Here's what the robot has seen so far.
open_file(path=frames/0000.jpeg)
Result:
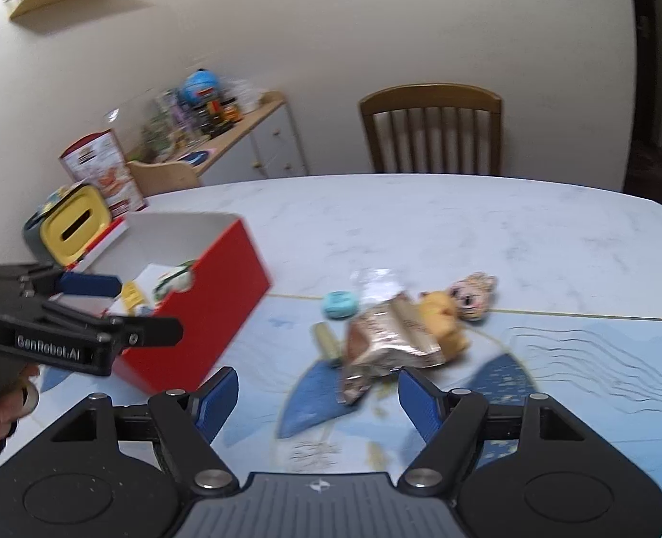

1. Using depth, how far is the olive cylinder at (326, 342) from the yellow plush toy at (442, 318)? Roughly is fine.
12cm
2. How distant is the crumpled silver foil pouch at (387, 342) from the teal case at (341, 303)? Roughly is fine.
10cm
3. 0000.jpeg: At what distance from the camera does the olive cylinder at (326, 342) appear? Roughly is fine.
35cm
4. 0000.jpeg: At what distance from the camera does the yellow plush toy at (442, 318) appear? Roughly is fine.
30cm
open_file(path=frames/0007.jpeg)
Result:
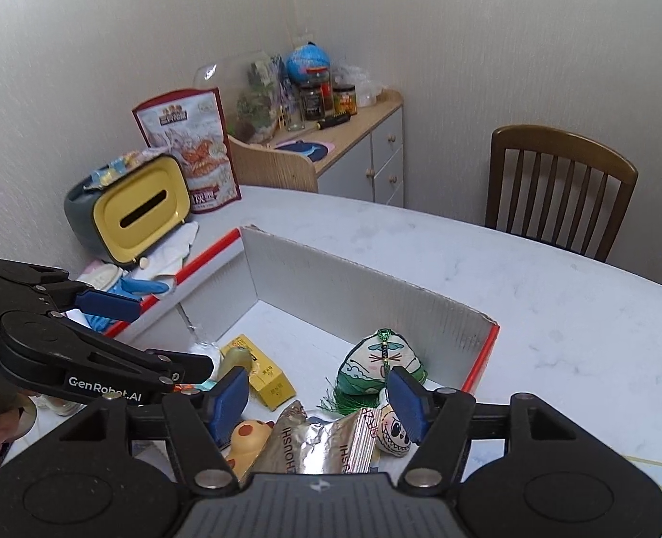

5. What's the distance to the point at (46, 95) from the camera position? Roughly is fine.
42cm
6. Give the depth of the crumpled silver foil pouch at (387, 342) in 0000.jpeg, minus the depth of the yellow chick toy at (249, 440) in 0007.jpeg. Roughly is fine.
6cm
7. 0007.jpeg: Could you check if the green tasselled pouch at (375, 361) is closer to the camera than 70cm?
Yes
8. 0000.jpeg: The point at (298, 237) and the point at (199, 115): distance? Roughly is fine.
77cm
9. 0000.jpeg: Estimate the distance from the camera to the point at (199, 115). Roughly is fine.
103cm
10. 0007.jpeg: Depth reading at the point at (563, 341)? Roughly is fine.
34cm
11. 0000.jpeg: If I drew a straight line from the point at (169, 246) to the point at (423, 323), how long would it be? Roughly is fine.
40cm
